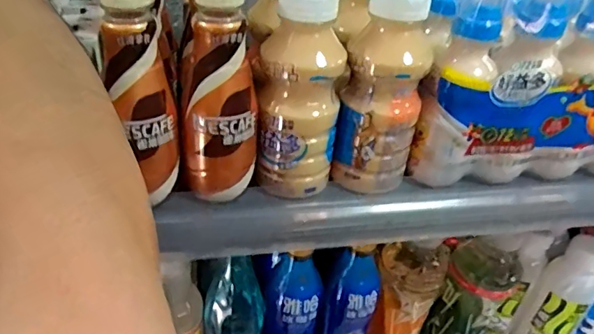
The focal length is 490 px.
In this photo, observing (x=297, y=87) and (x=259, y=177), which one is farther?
(x=259, y=177)

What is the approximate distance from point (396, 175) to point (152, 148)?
0.636ft

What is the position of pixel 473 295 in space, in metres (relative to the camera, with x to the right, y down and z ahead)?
(0.188, 0.138, 0.546)

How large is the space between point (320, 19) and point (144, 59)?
0.118 m

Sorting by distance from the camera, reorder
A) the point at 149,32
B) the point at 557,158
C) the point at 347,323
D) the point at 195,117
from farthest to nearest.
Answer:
the point at 347,323 > the point at 557,158 > the point at 195,117 > the point at 149,32

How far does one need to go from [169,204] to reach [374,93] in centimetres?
17.1

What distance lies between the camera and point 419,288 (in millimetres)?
525

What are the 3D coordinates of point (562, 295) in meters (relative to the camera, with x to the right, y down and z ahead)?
(0.296, 0.145, 0.584)

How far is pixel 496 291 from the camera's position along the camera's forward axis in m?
0.532

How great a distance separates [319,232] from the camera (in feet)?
1.267

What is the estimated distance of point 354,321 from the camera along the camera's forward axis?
1.717ft

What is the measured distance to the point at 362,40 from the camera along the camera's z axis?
358 mm

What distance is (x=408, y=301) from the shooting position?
0.533m

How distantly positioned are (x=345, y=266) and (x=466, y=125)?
20.0 centimetres

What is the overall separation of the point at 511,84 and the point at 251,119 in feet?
0.628

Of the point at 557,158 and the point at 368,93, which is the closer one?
the point at 368,93

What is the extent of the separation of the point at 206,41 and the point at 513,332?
0.536m

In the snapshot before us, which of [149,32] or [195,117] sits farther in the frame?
[195,117]

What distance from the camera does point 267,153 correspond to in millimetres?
371

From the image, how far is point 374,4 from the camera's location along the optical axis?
0.347m

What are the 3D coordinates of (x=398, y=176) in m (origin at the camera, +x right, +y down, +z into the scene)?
(0.080, 0.008, 0.403)

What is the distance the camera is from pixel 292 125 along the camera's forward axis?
0.350 meters

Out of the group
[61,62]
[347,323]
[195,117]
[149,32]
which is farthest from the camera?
[347,323]
